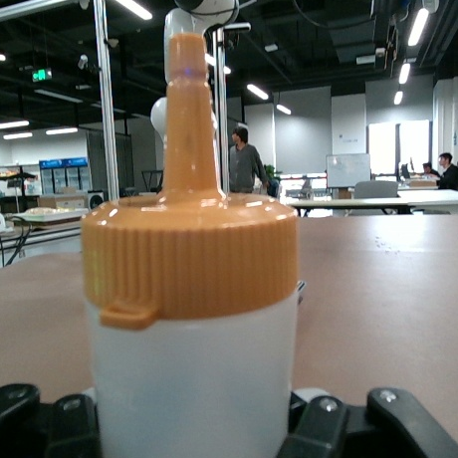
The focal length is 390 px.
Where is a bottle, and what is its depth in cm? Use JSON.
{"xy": [191, 267], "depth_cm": 7.2}
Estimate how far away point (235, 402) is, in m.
0.08
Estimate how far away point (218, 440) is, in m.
0.08
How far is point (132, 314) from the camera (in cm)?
7.4
